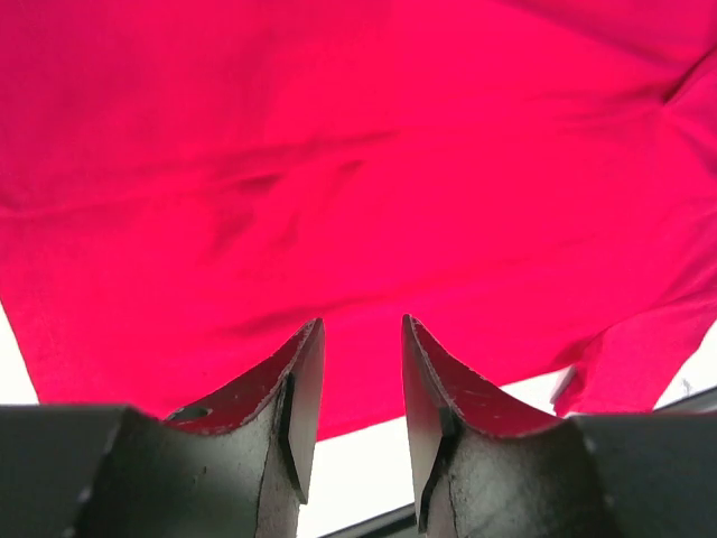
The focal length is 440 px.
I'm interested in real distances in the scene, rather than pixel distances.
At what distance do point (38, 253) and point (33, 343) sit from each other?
0.054 m

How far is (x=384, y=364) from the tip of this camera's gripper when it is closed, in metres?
0.185

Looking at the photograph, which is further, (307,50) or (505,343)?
(505,343)

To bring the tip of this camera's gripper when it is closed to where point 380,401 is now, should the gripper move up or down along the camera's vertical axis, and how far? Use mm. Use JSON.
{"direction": "down", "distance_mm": 83}

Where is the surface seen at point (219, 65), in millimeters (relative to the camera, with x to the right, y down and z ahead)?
(-70, -98, 209)

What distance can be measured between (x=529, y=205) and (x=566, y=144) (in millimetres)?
47

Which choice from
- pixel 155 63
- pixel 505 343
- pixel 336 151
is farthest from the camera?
pixel 505 343

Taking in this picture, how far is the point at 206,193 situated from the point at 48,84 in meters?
0.081

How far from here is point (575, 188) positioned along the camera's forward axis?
31.7 centimetres

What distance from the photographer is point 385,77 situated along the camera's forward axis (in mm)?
238

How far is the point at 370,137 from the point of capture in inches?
9.90

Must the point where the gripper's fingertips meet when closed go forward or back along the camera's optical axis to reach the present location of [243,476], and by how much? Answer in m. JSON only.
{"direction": "back", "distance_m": 0.095}

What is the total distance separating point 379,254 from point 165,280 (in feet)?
0.424

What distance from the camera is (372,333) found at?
1.018ft

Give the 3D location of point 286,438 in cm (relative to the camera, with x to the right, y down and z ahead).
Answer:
(-1.4, 3.1, 8.0)

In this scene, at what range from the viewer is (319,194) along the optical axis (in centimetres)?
25.6

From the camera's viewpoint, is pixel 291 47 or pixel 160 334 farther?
pixel 160 334

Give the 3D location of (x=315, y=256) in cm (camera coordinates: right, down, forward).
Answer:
(-3.0, -0.9, 27.2)

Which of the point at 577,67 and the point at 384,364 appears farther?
the point at 384,364

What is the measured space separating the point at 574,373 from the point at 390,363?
0.644 ft

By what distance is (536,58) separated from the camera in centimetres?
26.2

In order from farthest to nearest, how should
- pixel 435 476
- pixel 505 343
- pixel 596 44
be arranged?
pixel 505 343 > pixel 596 44 > pixel 435 476

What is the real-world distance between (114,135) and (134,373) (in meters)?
0.141

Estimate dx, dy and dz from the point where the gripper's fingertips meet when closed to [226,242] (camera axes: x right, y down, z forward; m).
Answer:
(-0.077, -0.035, 0.101)

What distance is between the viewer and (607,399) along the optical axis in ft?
1.453

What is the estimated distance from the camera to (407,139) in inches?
10.23

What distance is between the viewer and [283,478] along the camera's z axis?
0.079 metres
